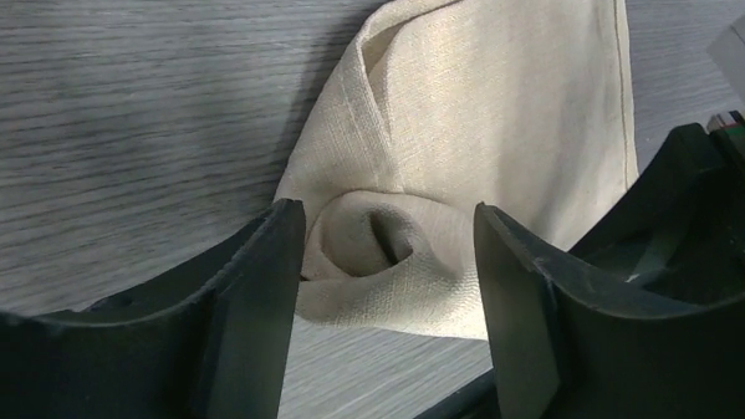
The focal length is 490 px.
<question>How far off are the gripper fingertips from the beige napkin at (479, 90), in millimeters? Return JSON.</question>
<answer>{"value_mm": 89}</answer>
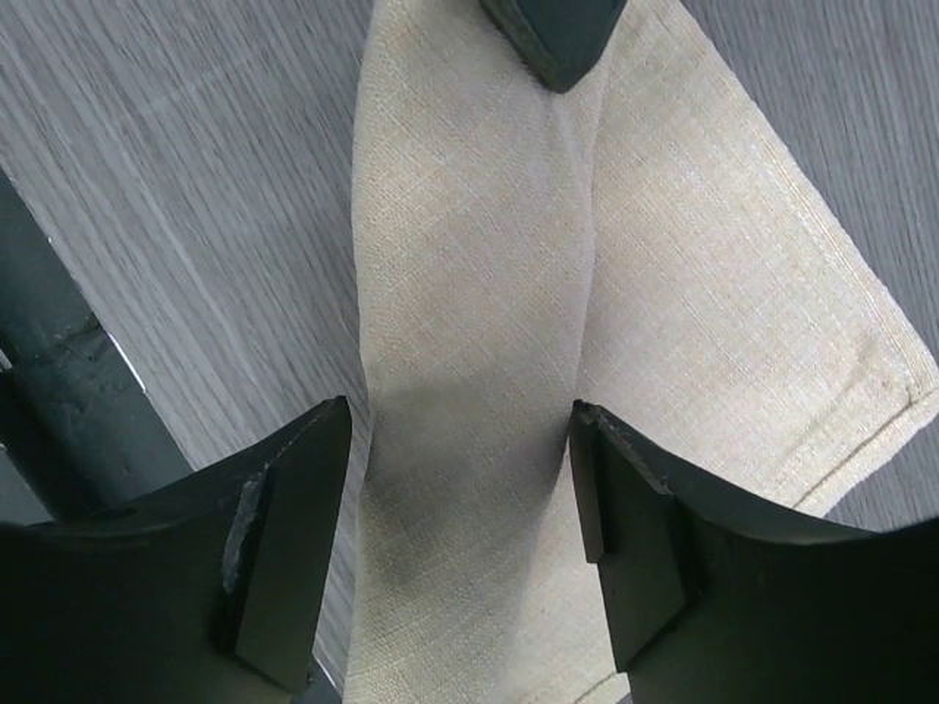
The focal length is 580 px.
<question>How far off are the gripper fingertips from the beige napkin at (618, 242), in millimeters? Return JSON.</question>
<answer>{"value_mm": 67}</answer>
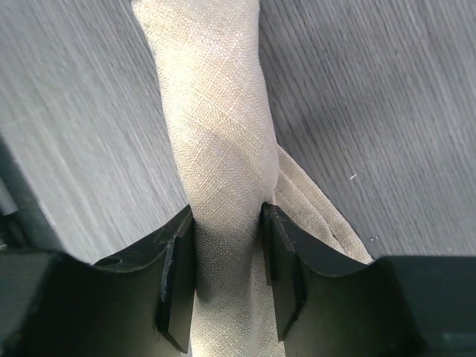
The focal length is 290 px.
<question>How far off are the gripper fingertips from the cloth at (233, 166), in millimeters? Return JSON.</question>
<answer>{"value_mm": 37}</answer>
